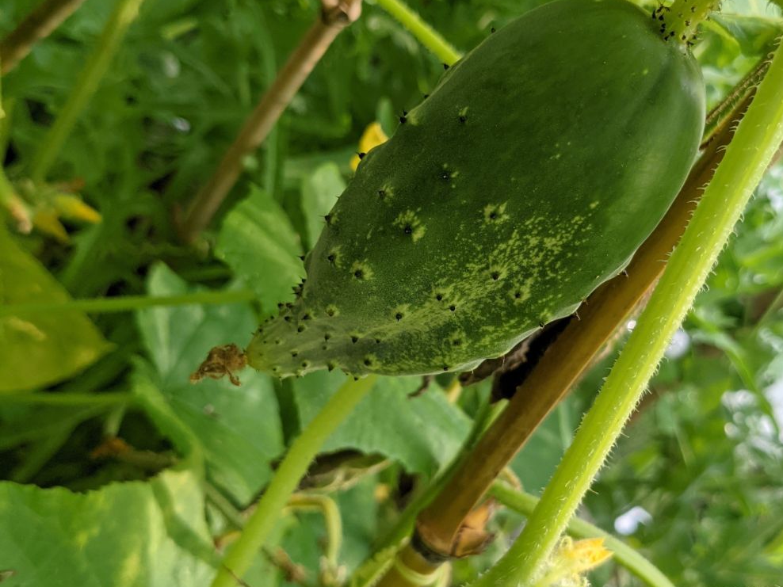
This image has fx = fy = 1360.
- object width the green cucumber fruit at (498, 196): 46 millimetres
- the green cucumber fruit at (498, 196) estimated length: 94 millimetres
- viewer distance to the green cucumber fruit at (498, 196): 243 millimetres
